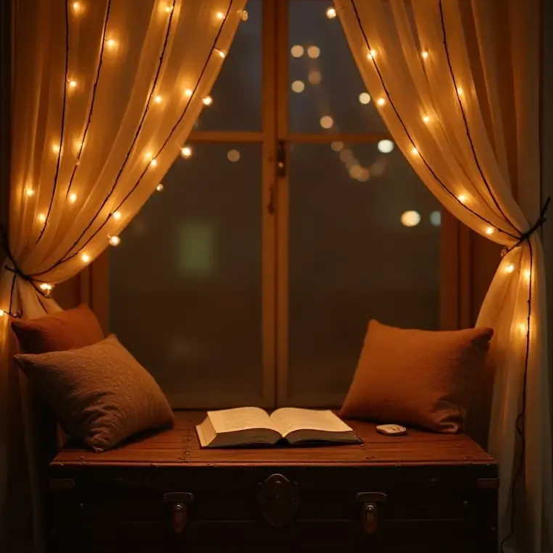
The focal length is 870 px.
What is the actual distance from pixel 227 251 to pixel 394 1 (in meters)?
1.11

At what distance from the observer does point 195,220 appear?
331cm

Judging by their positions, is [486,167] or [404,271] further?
[404,271]

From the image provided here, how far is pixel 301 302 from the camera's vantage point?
332cm

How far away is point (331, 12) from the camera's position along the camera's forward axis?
9.24ft

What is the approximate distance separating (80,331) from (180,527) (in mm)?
724

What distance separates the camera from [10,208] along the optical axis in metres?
2.77

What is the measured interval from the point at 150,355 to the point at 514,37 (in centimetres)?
173

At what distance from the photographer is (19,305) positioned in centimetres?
275

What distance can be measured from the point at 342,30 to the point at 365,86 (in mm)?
312

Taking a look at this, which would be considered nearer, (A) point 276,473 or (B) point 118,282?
(A) point 276,473

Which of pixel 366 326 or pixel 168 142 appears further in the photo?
pixel 366 326

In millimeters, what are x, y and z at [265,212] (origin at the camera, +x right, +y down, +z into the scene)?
(-42, -238, 3230)

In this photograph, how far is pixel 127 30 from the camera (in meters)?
2.78

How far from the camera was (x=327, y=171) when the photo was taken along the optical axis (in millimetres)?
3293

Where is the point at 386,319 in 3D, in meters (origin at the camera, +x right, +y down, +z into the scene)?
(0.42, 0.17, 3.34)

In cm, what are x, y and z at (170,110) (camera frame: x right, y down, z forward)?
(-34, -53, 277)

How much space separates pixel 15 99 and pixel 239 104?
86 cm

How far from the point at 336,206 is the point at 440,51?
77cm

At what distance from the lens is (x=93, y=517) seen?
2439 mm

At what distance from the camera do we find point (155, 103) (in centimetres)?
276
